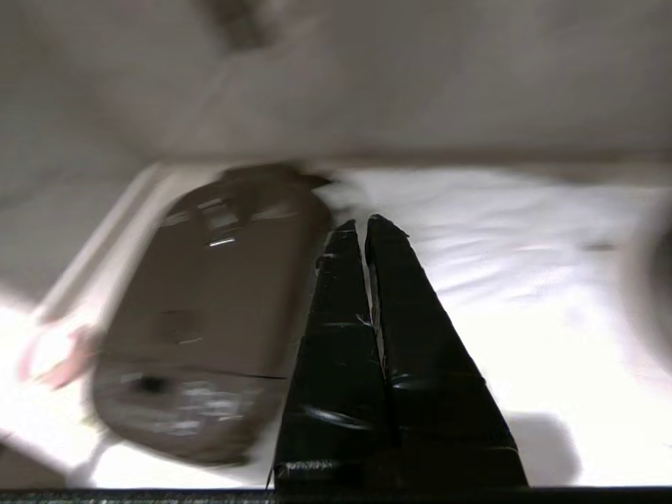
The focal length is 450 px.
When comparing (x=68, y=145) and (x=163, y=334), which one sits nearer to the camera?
(x=163, y=334)

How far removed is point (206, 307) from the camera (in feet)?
1.56

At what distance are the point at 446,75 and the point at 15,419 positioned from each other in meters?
0.86

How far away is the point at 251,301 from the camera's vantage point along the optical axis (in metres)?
0.46

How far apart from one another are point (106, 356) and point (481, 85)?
560mm

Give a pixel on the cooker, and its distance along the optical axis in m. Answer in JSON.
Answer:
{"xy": [213, 307], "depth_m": 0.472}

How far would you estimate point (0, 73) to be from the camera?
75.7cm

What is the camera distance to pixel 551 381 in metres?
0.50

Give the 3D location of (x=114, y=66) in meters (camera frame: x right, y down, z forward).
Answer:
(-0.397, -0.330, 0.812)

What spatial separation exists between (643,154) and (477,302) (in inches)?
11.60

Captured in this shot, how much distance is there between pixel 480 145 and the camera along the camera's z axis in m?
0.68

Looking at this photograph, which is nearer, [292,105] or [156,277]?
[156,277]

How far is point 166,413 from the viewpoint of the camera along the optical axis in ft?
1.37

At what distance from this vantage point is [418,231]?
66.7cm

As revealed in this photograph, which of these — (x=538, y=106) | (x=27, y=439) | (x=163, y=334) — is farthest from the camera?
(x=27, y=439)

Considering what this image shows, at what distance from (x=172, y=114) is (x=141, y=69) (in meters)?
0.10

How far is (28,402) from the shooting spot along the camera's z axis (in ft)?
2.48

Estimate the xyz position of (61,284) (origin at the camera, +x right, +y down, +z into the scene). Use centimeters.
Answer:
(-52.8, 6.4, 86.8)
